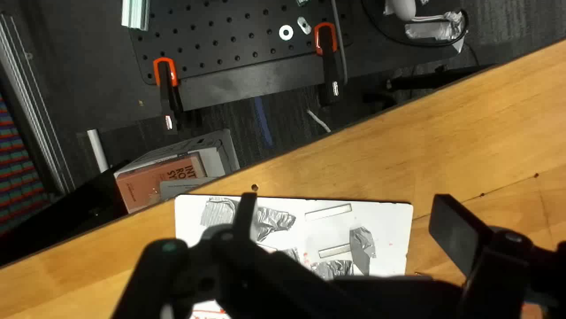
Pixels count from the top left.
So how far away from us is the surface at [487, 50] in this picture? It's 1.269 metres away.
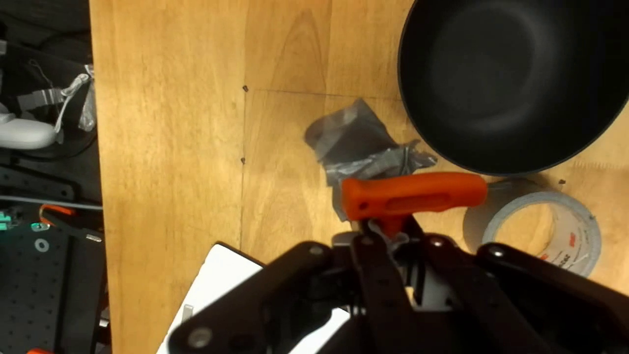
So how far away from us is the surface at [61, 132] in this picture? It's 0.447 metres away.
